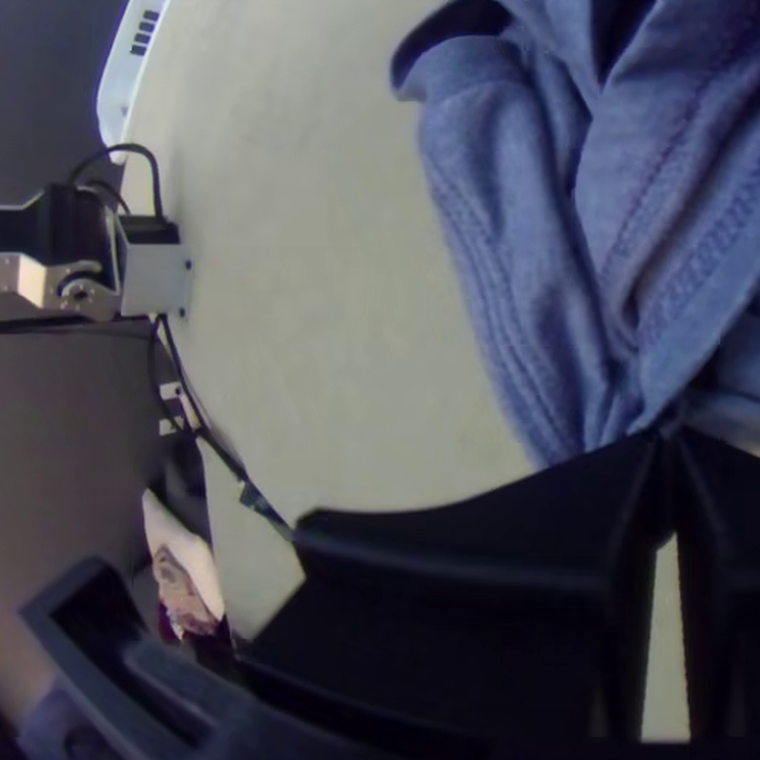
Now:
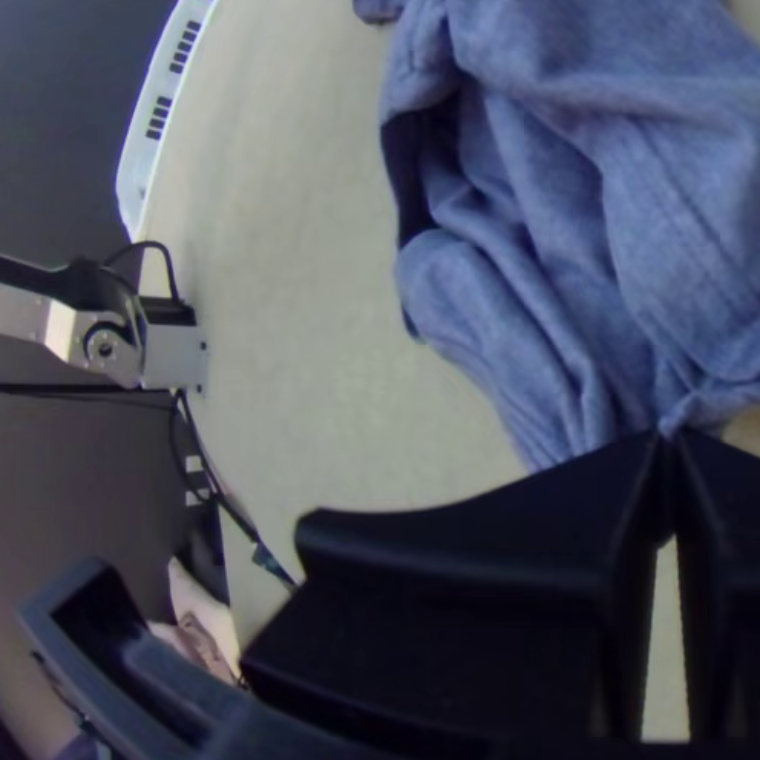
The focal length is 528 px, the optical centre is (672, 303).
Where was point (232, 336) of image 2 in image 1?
[222, 253]
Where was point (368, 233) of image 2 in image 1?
[393, 128]
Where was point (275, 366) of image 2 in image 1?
[271, 284]
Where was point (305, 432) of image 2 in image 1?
[305, 358]
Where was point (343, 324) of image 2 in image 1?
[358, 233]
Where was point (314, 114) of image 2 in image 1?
[331, 6]
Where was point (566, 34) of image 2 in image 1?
out of view
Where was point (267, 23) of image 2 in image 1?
out of view
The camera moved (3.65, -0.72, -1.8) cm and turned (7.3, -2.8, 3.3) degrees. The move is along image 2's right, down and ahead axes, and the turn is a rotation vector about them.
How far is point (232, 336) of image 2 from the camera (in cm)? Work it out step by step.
Match in image 1: (222, 253)
Lens distortion: too large to triangulate
Depth by eye ≈ 28.2 cm
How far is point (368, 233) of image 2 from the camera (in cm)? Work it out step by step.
Match in image 1: (393, 128)
Lens distortion: too large to triangulate
Depth by eye ≈ 22.9 cm
